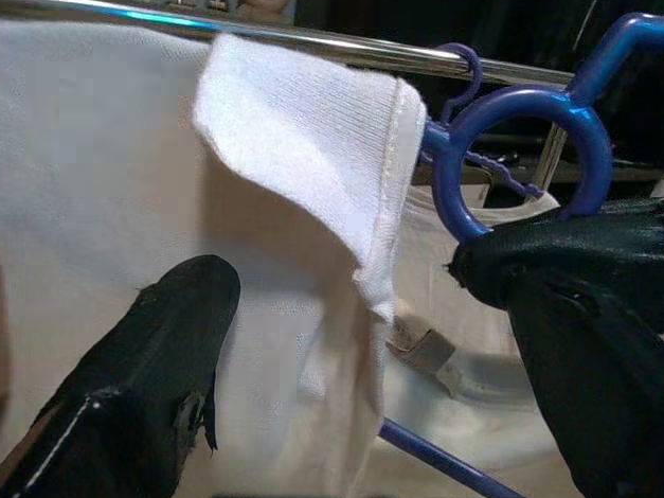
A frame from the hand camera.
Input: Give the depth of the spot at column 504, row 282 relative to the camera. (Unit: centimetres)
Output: About 10.1 cm.
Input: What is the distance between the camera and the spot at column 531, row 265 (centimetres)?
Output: Roughly 9.9 cm.
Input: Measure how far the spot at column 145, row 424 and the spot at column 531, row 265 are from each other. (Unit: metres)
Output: roughly 0.085 m
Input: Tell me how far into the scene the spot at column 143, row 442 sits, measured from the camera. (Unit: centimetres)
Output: It's 6.1 cm away.
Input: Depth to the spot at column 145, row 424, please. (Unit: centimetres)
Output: Somewhere near 6.2 cm.
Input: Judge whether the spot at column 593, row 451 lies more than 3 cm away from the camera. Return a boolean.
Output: True
